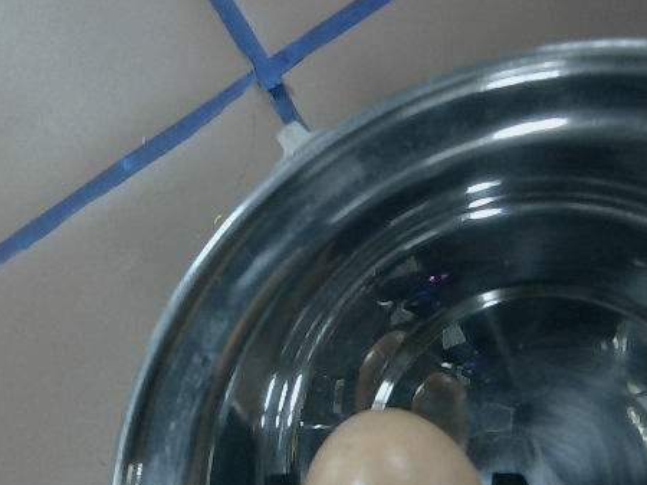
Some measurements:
the spot at x=226, y=429 depth estimate = 186 mm.
proximity winner the spot at x=439, y=474 vs the spot at x=202, y=239 = The spot at x=439, y=474.
estimated depth of the spot at x=539, y=443 = 234 mm.
depth of the spot at x=646, y=107 = 162 mm.
